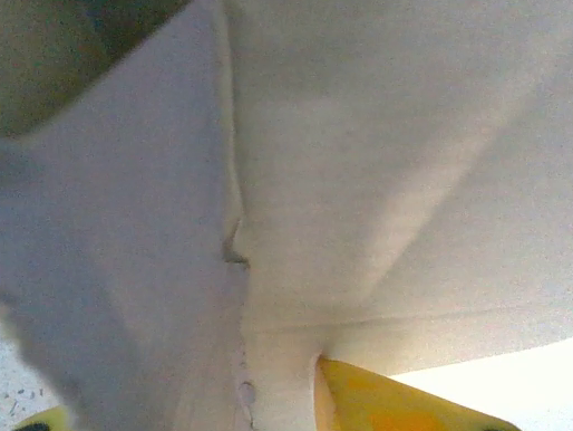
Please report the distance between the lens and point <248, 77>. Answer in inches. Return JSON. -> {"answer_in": 3}
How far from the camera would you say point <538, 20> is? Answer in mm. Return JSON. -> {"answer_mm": 64}
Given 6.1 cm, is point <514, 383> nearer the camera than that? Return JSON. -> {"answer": false}
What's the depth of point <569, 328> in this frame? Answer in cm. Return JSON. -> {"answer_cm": 11}
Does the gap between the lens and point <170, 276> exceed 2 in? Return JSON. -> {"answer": true}
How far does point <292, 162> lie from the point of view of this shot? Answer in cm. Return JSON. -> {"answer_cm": 8}
